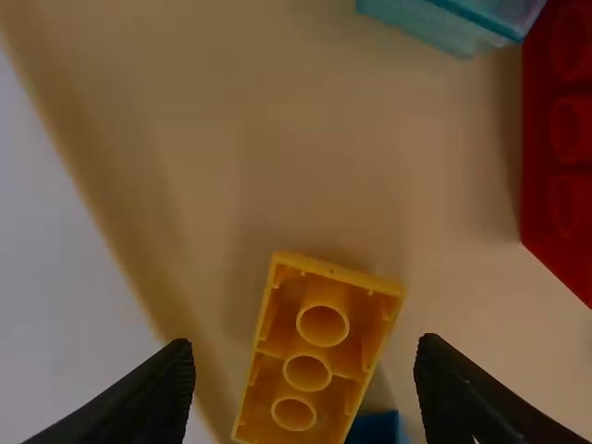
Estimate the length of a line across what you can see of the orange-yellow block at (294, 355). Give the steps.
Real size: about 3.2 cm
Edges: (253, 345), (372, 374)
Size in the image = sqrt((372 - 253)^2 + (374 - 345)^2) = 122 px
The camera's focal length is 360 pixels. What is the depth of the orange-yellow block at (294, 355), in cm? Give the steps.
Depth = focal length * real size / size in the image = 360 * 3.2 / 122 = 9.4 cm
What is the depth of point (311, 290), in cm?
9.1
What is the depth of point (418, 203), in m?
0.100
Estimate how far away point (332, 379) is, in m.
0.103
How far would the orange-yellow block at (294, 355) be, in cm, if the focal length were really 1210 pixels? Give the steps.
Depth = focal length * real size / size in the image = 1210 * 3.2 / 122 = 31.7 cm
